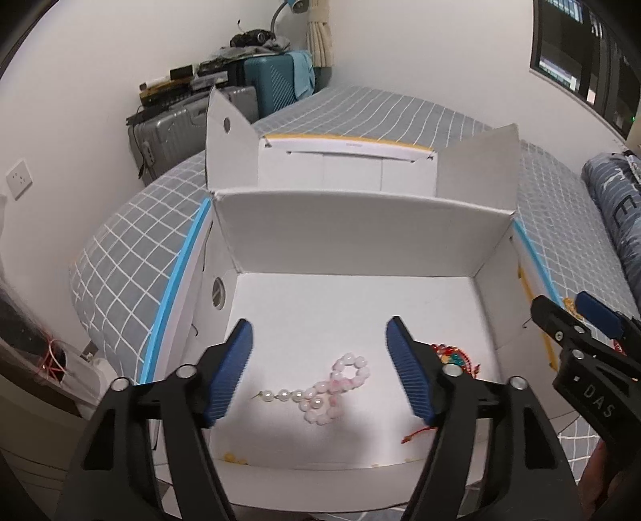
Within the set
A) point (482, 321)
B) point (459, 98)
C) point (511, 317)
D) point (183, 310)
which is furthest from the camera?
point (459, 98)

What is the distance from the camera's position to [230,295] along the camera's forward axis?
0.267 meters

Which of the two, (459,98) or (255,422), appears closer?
(255,422)

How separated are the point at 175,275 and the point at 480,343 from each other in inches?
12.78

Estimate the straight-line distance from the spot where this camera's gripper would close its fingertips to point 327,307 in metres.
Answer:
0.144

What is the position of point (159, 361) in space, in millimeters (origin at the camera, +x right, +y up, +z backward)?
(-99, -62, -122)

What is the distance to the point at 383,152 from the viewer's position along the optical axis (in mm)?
413

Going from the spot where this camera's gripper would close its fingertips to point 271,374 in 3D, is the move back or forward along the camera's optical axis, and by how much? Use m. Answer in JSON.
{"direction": "forward", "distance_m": 0.092}

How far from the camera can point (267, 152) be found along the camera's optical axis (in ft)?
1.349

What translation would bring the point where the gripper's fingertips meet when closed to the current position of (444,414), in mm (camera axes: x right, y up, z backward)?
(38, -10, 75)

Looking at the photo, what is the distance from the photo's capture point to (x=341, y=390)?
0.686 ft

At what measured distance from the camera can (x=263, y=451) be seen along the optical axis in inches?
6.85

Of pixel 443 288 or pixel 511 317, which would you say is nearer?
pixel 511 317

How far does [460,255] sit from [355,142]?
10.79 inches

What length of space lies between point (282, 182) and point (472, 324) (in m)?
0.377

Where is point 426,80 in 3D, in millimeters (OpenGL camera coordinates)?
(498, 841, -826)

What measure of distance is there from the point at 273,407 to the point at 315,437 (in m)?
0.049

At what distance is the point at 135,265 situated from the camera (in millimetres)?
299

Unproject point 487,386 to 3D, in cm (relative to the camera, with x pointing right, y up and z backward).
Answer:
(6.0, -4.4, -6.4)

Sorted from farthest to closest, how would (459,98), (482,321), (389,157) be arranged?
(459,98) → (389,157) → (482,321)

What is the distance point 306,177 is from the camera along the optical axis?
421 millimetres

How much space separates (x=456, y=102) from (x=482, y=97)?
13.4 cm

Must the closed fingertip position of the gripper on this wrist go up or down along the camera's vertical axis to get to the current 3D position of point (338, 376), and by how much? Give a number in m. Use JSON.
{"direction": "down", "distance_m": 0.073}

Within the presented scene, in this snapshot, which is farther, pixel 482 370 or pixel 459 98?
pixel 459 98

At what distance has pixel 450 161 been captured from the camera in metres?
0.368

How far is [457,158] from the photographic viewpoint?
1.127 ft

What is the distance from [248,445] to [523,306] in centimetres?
31.4
